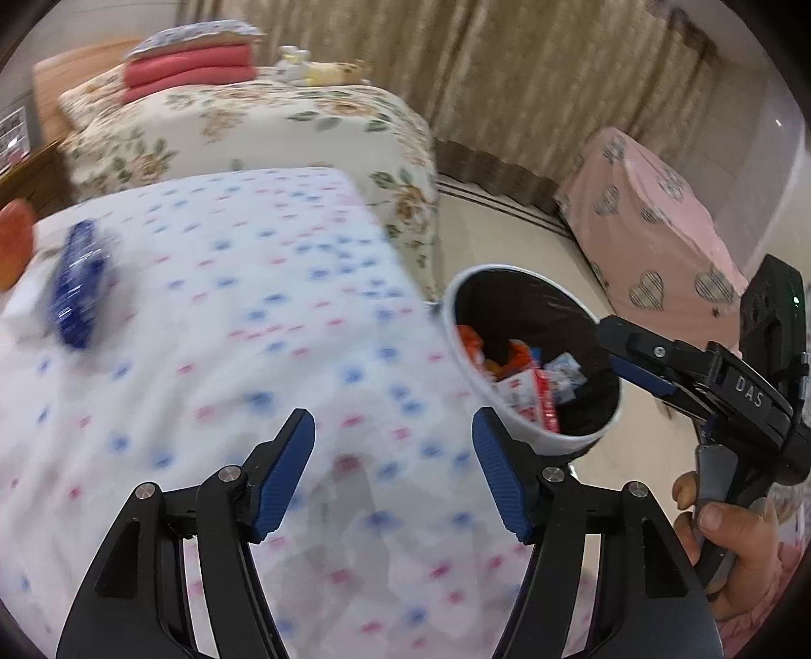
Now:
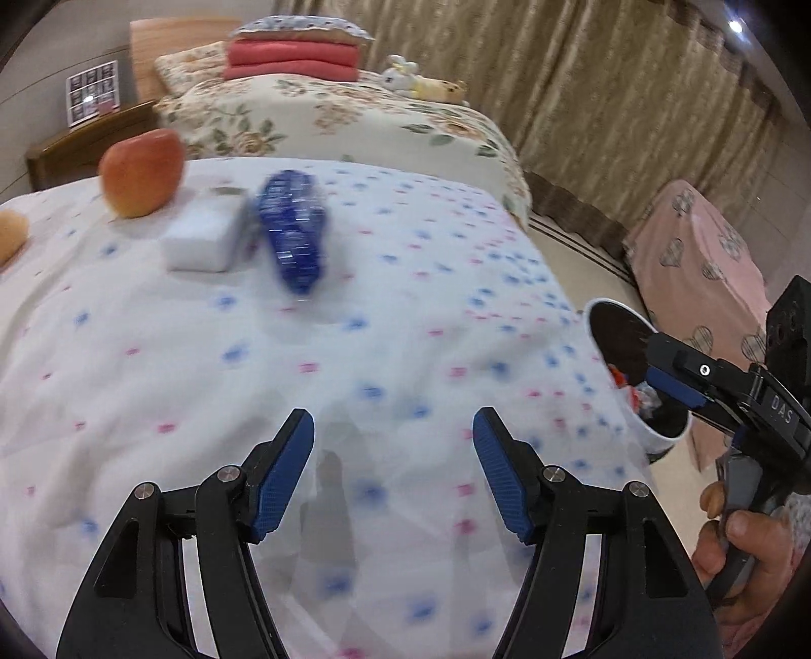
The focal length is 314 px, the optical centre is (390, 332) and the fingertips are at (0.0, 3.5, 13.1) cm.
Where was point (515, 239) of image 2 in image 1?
[346, 220]
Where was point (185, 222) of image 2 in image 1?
[16, 297]
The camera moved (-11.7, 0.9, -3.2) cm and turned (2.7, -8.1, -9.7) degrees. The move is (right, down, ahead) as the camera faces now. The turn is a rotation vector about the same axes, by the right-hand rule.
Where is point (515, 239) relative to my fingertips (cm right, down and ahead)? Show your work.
Match in image 1: (346, 220)
Lens distortion: too large to triangulate
Depth by eye ~ 30.2 cm
Right of the camera ~ 13.3 cm
Down from the camera ~ -9.9 cm
From the fingertips = (right, down, depth) - fingertips = (13.3, -9.9, 30.2) - (0.0, 3.5, 13.1) = (13.3, -13.4, 17.1) cm
Would closing now pinch that exact spot? no
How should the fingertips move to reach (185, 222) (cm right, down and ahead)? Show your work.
Match in image 1: (16, 297)
Lens distortion: too large to triangulate
Depth by eye ~ 17.0 cm
Right of the camera ~ -13.9 cm
Down from the camera ~ -7.5 cm
From the fingertips = (right, down, depth) - fingertips = (-13.9, -7.5, 17.0) - (0.0, 3.5, 13.1) = (-13.9, -11.0, 3.9) cm
Would closing now pinch that exact spot? no
